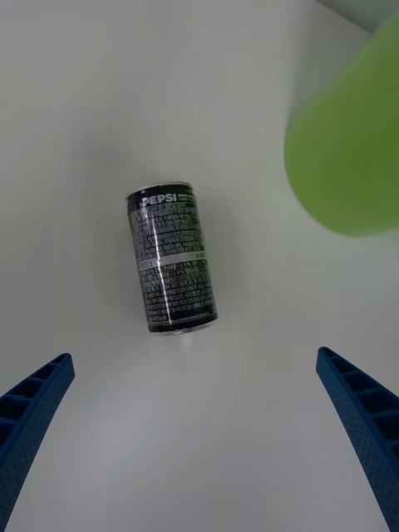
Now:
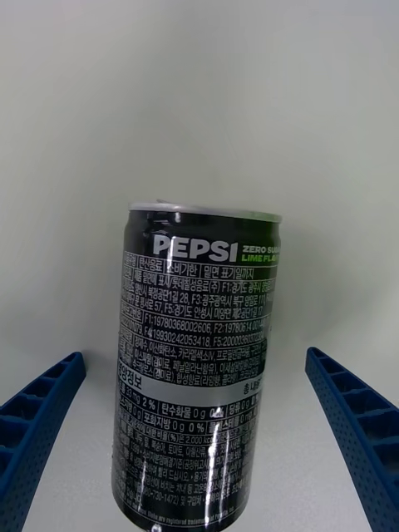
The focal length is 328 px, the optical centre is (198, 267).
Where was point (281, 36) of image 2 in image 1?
[173, 114]
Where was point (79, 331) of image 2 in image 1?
[111, 273]
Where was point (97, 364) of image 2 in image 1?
[125, 289]
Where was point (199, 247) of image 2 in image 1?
[161, 197]
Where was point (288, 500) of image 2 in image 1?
[248, 343]
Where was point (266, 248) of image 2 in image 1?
[188, 195]
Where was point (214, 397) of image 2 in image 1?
[184, 257]
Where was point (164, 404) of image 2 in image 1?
[164, 266]
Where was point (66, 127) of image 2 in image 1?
[81, 176]
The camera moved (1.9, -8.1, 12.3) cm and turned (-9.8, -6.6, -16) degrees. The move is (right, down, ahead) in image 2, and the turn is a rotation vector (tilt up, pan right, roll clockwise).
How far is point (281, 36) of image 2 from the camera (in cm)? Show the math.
Same point in image 1: (173, 114)
Lens distortion: small
Corrected for the turn = (173, 114) rotated by (9.8, 6.6, 16) degrees = (266, 43)
Shift in x = 266 - 281 = -15 px
Pixels from centre = 266 - 198 = 68 px
Depth = (focal length * move right - pixels from centre * move ahead) / shift = (328 * 1.9 - 68 * 12.3) / (-15) = (623.2 - 836.4) / (-15) = -213.2 / (-15) = 14.2 cm
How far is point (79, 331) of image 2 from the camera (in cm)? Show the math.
Same point in image 1: (111, 273)
Lens distortion: small
Corrected for the turn = (111, 273) rotated by (9.8, 6.6, 16) degrees = (158, 199)
Shift in y = 199 - 331 = -132 px
Pixels from centre = 199 - 267 = -68 px
Depth = (focal length * move down - pixels from centre * move ahead) / shift = (328 * (-8.1) - (-68) * 12.3) / (-132) = (-2656.8 - (-836.4)) / (-132) = -1820.4 / (-132) = 13.8 cm
